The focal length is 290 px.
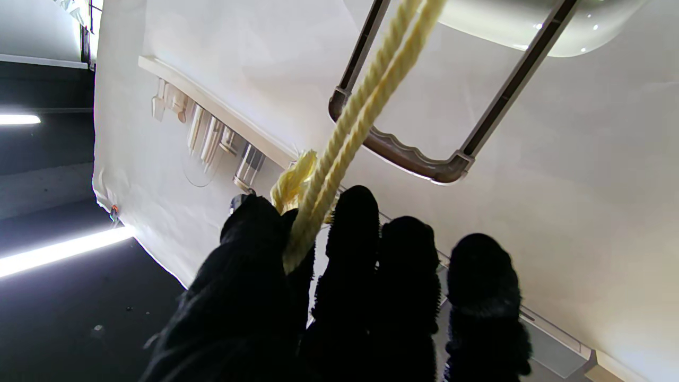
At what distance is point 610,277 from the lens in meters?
0.355

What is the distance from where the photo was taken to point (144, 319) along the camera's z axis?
191.1 cm

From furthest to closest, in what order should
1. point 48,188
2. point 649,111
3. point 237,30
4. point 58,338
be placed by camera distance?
point 48,188
point 58,338
point 237,30
point 649,111

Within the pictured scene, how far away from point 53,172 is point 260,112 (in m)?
2.719

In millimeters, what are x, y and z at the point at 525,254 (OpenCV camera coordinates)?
(264, 66, 387)

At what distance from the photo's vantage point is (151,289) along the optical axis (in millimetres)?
2076

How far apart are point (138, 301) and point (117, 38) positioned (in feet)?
6.056

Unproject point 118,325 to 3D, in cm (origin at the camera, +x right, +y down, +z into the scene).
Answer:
(-131.8, 74.8, 179.8)

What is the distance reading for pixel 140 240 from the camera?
0.841 m

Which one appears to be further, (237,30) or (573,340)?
(237,30)

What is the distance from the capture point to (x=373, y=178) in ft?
1.549

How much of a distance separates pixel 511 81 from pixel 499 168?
233 mm

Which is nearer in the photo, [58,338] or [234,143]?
[234,143]

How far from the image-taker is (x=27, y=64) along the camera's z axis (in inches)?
112.71

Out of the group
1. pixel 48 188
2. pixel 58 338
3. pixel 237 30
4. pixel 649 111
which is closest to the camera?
pixel 649 111

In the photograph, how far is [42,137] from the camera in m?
2.415

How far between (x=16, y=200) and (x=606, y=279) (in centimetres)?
300.9

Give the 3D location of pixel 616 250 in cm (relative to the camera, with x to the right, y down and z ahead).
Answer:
(35.0, 5.4, 34.7)

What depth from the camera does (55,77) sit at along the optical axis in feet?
10.003

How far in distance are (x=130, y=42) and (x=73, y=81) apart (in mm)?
3593

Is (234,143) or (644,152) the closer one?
(644,152)

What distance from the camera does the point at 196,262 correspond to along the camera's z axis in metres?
0.763

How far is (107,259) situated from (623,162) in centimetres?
258.6
